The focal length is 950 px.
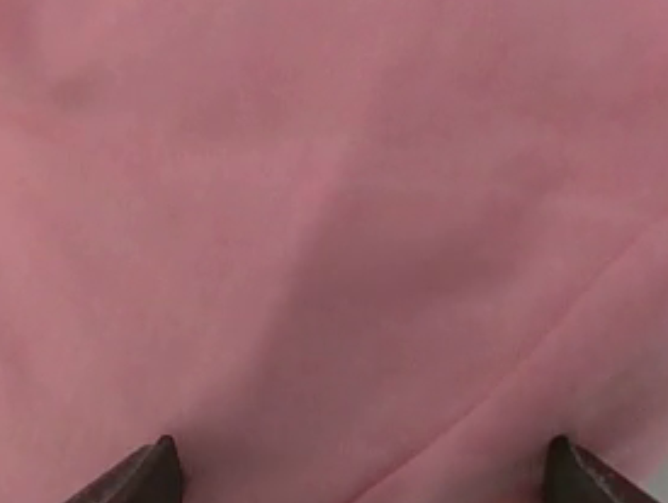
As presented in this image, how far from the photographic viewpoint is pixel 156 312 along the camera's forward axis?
0.483 ft

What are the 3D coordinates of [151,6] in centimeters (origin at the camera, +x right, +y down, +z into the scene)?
(-2.7, -3.6, 14.5)

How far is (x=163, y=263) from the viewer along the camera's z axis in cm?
14.7

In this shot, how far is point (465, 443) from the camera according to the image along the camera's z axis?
148 mm

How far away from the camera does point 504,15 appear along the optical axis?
145mm

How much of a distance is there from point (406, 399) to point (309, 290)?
0.02 meters

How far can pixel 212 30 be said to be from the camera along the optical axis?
5.71 inches

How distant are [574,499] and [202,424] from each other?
0.06 metres

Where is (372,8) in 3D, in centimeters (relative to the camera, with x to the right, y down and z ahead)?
(0.6, -3.6, 14.5)

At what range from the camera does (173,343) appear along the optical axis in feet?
0.48

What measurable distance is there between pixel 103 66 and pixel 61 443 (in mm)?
58

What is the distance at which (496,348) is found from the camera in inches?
5.85

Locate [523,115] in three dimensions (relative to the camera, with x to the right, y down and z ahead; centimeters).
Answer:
(2.9, -2.1, 14.7)

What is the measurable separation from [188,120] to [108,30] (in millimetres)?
17

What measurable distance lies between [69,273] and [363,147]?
4.9 cm

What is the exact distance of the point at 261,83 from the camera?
0.15 meters

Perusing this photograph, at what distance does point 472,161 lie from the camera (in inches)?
5.77

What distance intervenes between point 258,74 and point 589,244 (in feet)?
0.19
